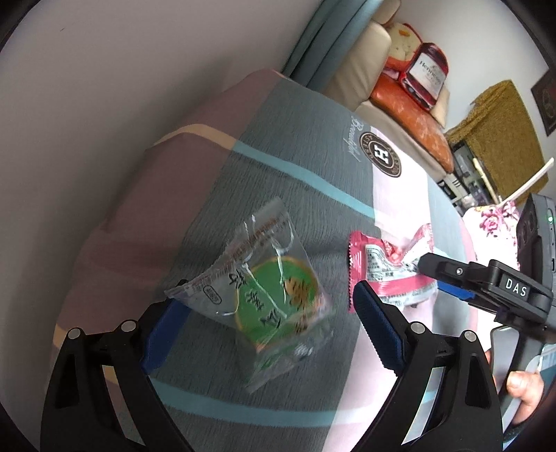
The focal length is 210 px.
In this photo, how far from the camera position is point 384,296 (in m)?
0.153

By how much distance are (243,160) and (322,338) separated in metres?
0.161

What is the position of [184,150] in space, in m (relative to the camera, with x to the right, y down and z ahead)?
(-0.079, -0.065, 0.161)

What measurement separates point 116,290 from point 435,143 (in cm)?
125.1

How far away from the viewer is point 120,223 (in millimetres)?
122

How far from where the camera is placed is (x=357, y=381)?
14.1 cm

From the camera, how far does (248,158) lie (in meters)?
0.182

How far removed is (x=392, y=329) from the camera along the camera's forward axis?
69 mm

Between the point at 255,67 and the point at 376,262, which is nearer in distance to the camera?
the point at 376,262

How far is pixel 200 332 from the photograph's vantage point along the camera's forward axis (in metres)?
0.118

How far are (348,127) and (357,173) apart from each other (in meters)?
0.087

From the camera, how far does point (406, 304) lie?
0.511 feet

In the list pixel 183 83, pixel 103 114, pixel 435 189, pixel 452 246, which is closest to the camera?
pixel 103 114

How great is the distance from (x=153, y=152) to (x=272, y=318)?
0.164 metres

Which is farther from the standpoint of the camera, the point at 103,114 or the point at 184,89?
the point at 184,89

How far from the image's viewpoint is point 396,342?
0.063m

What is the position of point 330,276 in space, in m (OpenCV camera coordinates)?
(0.043, 0.041, 0.169)

